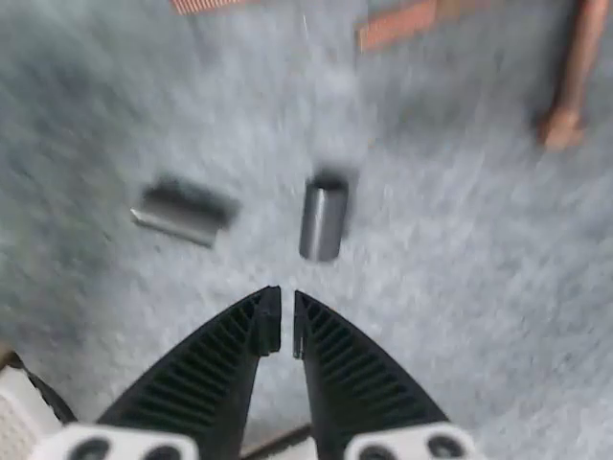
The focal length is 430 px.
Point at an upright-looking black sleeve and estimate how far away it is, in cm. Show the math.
Location: (324, 219)
Edges: (319, 262), (330, 168)
Apparent span = √((330 - 319)² + (262 - 168)²) = 95 px
Actual span ≈ 4.0 cm
Depth = focal length · actual span / apparent span = 430 · 4.0 / 95 = 18.1 cm
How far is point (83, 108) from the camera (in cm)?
16.8
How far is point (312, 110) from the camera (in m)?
0.169
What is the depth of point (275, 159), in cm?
17.8
